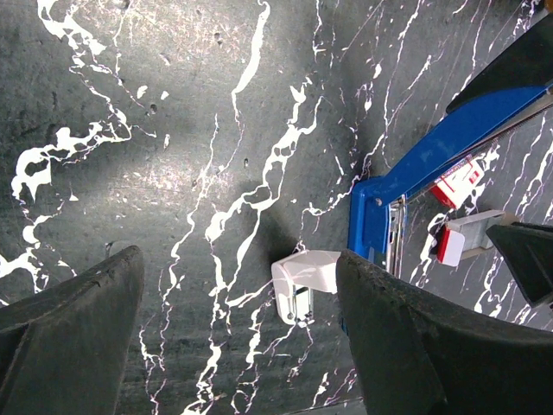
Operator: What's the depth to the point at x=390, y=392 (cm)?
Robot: 9.6
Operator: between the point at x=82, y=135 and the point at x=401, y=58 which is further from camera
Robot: point at x=401, y=58
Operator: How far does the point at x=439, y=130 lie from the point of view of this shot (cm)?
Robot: 21.0
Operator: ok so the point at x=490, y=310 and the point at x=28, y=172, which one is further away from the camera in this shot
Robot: point at x=490, y=310
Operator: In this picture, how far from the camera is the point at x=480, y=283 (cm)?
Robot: 43.8
